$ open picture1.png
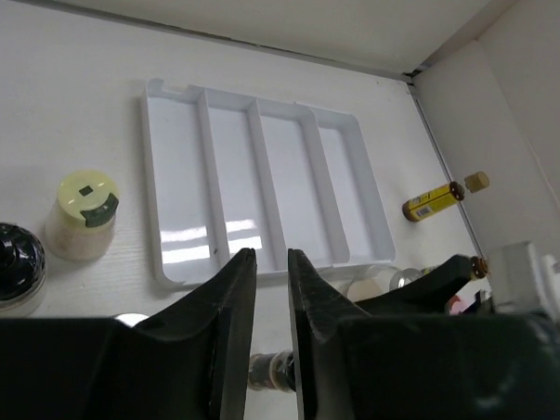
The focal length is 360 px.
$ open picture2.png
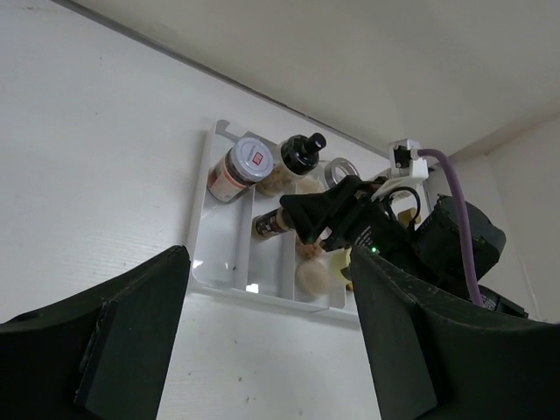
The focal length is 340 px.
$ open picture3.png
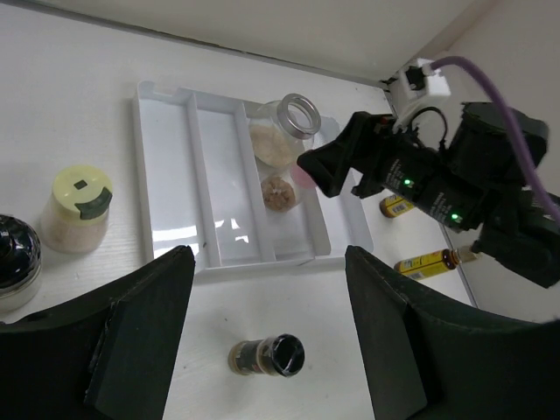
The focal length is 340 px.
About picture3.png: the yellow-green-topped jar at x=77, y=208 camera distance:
11.3 inches
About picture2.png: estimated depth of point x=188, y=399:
15.7 inches
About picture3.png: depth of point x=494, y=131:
10.8 inches
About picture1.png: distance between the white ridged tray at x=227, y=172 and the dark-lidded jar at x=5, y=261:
11.6 inches
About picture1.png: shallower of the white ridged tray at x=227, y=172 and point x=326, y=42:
the white ridged tray at x=227, y=172
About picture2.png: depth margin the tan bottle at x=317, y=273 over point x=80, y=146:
5.2 inches
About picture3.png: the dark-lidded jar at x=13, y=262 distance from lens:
9.6 inches
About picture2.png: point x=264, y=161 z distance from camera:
18.6 inches
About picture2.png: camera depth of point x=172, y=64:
22.1 inches
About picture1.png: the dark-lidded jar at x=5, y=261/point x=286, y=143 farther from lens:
point x=286, y=143
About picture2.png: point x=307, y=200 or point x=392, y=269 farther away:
point x=307, y=200
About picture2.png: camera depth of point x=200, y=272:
18.1 inches
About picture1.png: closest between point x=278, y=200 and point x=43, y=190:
point x=43, y=190
